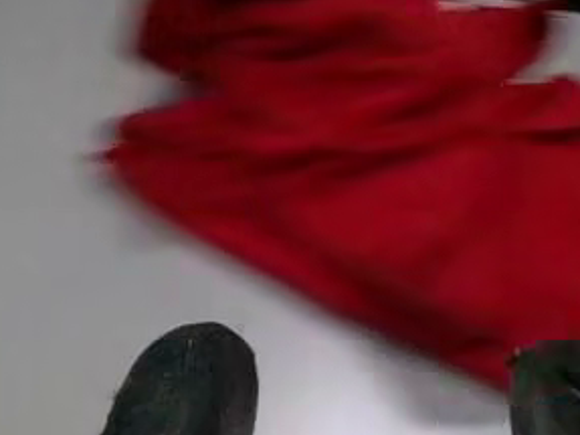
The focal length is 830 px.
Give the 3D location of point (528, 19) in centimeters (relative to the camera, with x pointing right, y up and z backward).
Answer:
(10.8, 8.9, -38.6)

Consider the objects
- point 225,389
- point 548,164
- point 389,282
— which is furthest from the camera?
point 548,164

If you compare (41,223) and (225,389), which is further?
(41,223)

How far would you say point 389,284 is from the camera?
9.62 inches

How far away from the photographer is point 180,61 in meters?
0.35

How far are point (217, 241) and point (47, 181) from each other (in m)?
0.10

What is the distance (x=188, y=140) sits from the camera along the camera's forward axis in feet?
1.11

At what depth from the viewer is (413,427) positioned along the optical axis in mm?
222

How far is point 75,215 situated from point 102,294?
0.06 m

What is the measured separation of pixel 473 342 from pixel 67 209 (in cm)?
18.1

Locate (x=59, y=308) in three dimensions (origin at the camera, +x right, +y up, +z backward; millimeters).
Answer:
(-77, -31, -280)

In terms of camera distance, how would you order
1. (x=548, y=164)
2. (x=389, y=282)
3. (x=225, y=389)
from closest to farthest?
(x=225, y=389) < (x=389, y=282) < (x=548, y=164)

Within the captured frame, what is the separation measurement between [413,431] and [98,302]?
0.12 meters

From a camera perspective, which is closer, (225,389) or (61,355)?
(225,389)

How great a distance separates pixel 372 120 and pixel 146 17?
0.329 feet

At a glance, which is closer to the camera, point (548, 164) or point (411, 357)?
point (411, 357)

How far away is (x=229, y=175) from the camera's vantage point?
31.8 cm

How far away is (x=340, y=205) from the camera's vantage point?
0.932ft

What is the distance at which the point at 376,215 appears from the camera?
10.74 inches

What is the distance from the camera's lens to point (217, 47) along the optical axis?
34.5 centimetres

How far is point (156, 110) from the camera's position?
0.36m

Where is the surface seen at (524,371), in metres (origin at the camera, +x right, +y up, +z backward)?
(0.026, -0.017, -0.089)

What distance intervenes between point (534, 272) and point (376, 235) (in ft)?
0.17
